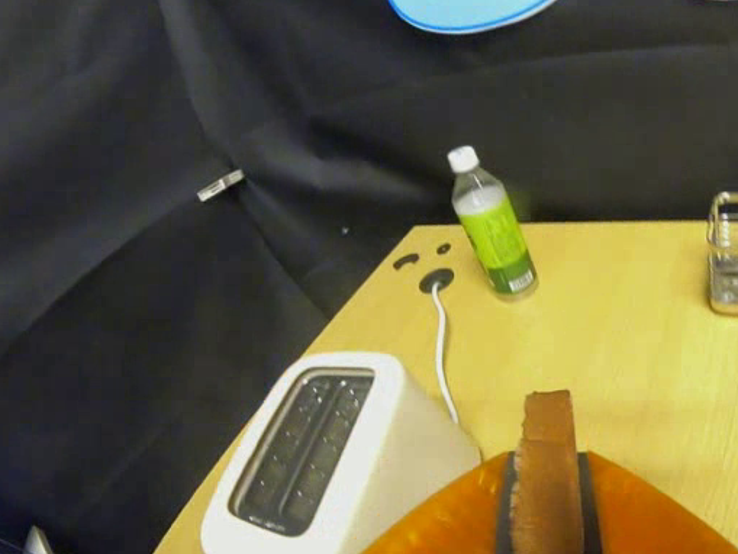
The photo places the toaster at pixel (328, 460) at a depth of 0.279 m.
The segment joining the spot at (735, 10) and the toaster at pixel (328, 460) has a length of 0.634 m.
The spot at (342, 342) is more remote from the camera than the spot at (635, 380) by 0.300 m.
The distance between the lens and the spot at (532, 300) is 0.556 m.
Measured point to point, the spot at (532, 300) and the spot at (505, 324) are 0.050 m apart.
